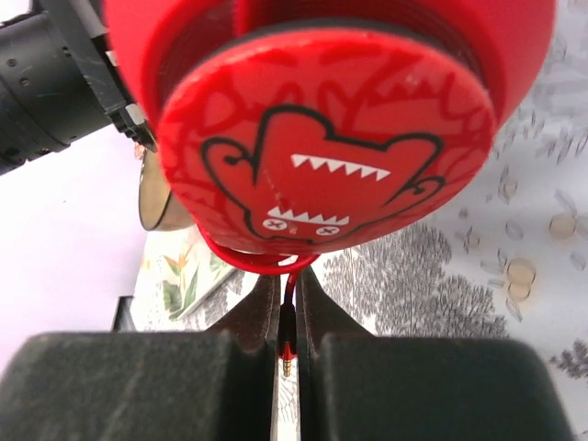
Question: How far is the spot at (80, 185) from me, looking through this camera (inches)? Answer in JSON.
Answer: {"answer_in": 22.8}

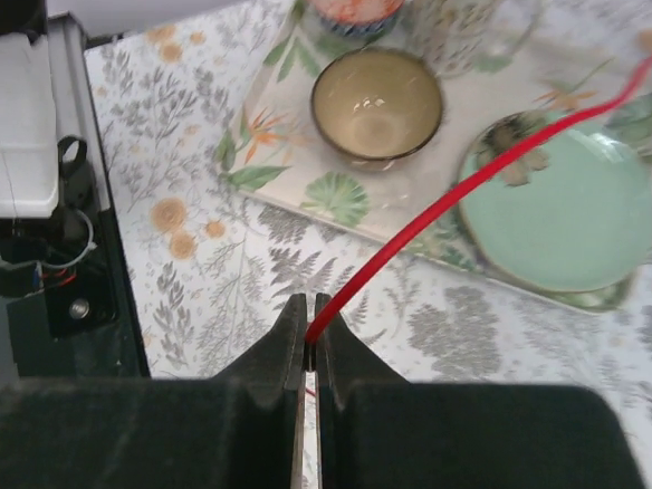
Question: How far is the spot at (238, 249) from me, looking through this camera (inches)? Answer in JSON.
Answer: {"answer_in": 18.2}

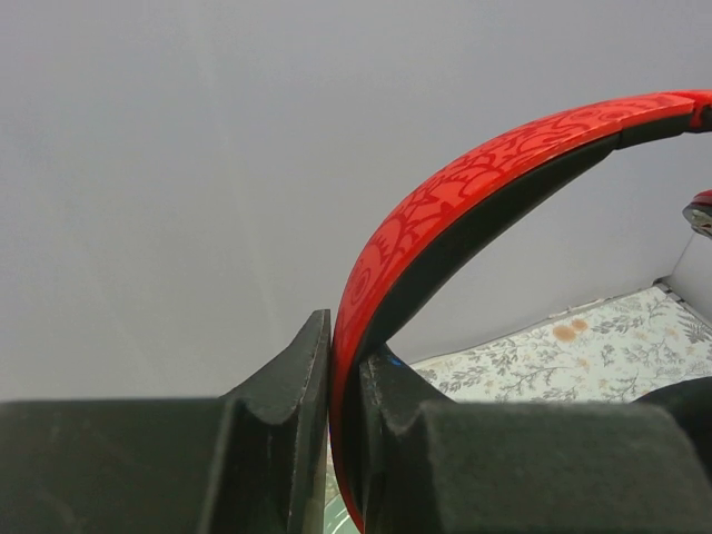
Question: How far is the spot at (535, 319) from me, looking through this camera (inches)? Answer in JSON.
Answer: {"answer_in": 33.6}

